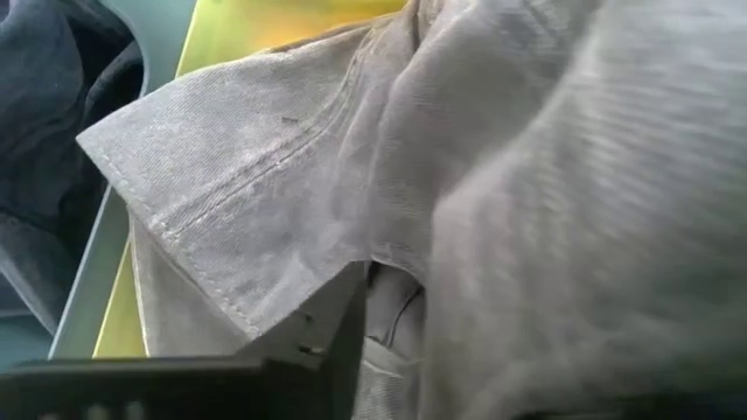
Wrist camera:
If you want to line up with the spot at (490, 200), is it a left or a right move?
right
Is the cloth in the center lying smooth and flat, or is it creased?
Creased and bunched up
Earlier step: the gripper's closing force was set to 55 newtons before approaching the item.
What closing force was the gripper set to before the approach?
The gripper's closing force was set to 55 newtons.
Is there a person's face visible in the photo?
No, no face is visible in the photo.
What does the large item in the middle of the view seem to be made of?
It seems to be made of woven fabric.
